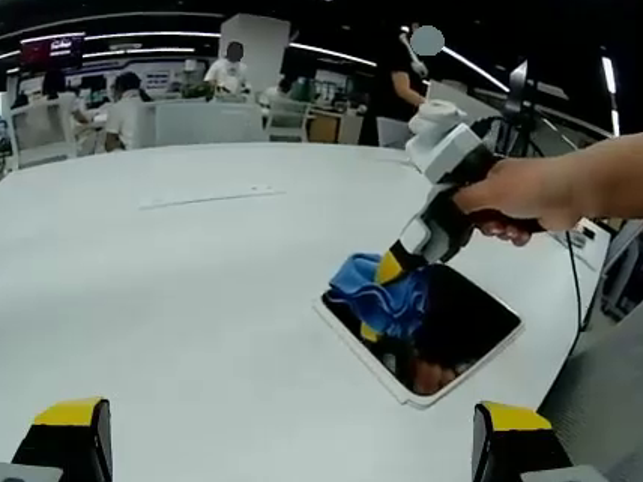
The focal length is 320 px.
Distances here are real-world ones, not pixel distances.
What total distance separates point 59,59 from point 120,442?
118.48 inches

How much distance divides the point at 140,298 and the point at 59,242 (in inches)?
9.99

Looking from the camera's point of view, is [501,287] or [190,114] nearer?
[501,287]

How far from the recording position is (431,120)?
0.920 feet

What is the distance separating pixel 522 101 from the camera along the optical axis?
1.611 m

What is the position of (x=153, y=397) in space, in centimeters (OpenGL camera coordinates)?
(-13.2, -12.1, -20.4)

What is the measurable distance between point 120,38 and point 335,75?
371.5cm

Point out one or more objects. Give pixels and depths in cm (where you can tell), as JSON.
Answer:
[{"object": "white round table", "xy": [170, 314], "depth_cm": 29.8}, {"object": "thin strip", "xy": [208, 198], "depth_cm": 61.8}, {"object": "blue cleaning cloth", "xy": [368, 290], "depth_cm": 32.2}, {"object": "rectangular mirror", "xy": [455, 332]}]

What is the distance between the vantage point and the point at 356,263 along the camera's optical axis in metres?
0.357

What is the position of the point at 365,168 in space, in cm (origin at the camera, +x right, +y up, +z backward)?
(15.0, 24.2, -104.4)

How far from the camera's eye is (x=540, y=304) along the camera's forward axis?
1.387 ft

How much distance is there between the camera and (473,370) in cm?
27.7

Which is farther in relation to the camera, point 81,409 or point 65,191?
point 65,191

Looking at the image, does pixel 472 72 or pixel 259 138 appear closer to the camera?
pixel 259 138

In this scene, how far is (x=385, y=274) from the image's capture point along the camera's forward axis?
32.8 cm

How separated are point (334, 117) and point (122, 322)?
4.435 metres

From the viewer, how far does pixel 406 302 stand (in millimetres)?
311

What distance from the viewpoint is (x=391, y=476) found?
175 millimetres
